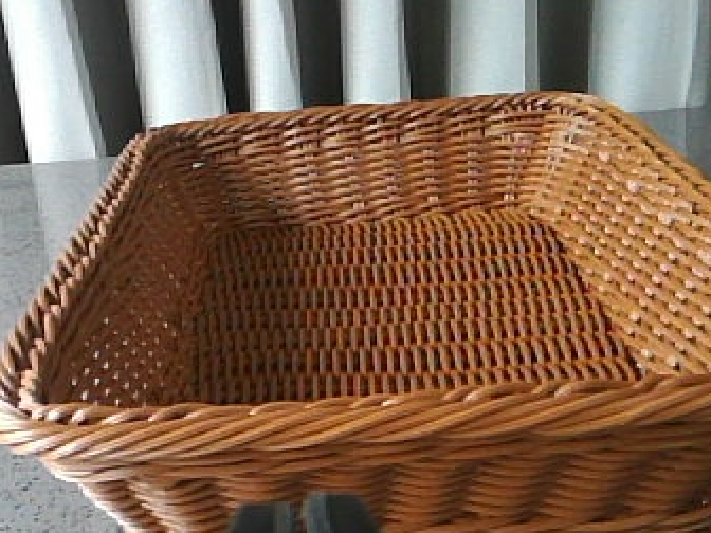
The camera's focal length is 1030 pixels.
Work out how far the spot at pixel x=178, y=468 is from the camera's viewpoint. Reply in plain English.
Approximately 9.9 in.
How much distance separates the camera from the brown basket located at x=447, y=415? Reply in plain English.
Somewhere near 9.7 in.
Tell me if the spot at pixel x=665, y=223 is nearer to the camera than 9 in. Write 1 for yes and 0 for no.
0
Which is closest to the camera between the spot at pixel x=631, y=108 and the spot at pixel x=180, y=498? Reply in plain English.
Pretty sure it's the spot at pixel x=180, y=498.
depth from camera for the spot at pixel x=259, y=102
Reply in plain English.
Close to 30.3 in.
